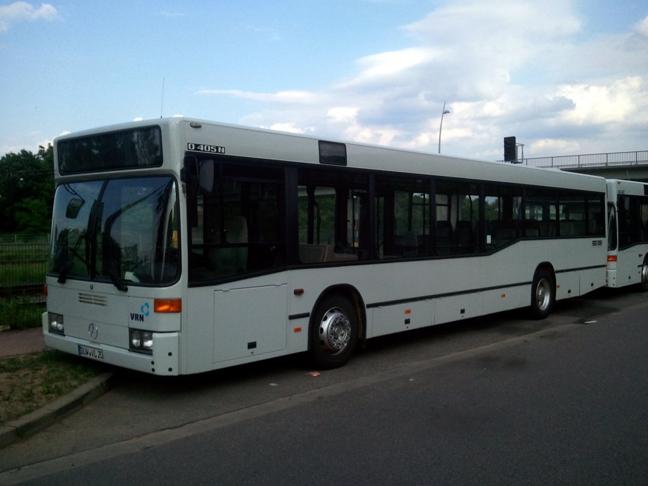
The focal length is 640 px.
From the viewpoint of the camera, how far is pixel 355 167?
8914 mm

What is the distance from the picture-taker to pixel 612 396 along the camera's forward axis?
724 cm

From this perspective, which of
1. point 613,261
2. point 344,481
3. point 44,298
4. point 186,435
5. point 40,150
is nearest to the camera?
point 344,481

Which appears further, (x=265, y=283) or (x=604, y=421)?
(x=265, y=283)

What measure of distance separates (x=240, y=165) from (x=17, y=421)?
345 cm

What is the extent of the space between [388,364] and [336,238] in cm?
199

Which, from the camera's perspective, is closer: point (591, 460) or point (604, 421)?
point (591, 460)

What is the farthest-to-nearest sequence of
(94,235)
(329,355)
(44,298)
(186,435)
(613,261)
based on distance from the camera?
(613,261), (44,298), (329,355), (94,235), (186,435)

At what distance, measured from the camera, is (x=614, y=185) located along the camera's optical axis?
55.4 ft

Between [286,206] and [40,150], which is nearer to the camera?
[286,206]

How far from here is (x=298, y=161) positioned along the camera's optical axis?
8070 mm

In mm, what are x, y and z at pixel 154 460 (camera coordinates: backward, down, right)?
(-5258, 1778, -1384)

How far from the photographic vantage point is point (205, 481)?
4.79 metres

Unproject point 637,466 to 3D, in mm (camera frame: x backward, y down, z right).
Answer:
(-5098, 1769, 2486)

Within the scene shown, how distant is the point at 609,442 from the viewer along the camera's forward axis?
566cm

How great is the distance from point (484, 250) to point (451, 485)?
23.3 feet

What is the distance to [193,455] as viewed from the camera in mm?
5344

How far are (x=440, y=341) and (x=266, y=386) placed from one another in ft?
13.8

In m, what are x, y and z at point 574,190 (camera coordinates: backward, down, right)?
(-14.23, -1.16, 5.54)

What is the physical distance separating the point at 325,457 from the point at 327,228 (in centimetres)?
384

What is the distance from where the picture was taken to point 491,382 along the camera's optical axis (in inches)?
313

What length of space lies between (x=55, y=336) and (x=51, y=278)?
717 millimetres

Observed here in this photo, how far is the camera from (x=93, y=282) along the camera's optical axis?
7.27m
